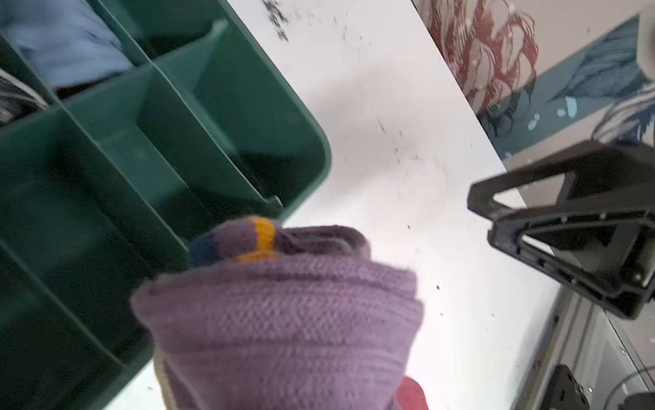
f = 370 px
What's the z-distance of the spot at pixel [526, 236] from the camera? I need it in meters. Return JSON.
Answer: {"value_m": 0.20}
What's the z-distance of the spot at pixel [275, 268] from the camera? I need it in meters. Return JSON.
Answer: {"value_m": 0.06}
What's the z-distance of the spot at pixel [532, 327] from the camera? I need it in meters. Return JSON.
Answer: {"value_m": 0.50}
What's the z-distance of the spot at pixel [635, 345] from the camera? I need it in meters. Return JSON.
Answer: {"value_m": 0.64}
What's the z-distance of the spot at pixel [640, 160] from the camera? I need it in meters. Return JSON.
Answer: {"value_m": 0.21}
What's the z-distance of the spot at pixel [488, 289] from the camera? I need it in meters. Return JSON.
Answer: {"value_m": 0.47}
